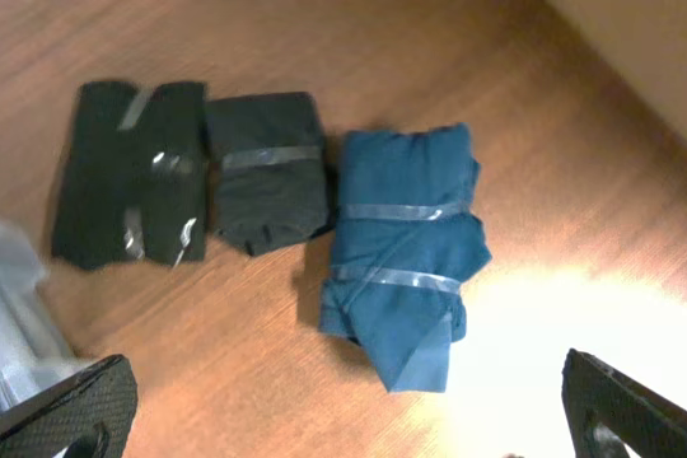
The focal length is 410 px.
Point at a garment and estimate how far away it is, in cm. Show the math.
Pixel: (410, 239)
Endpoints: (389, 389), (427, 132)
Size in the image = sqrt((427 - 389)**2 + (389 - 132)**2) = 260 px
Real size ~ 22.1 cm
Distance = focal length * real size / size in the image = 410 * 22.1 / 260 = 34.9 cm
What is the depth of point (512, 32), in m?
0.474
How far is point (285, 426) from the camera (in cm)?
38.6
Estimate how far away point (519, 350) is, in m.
0.403
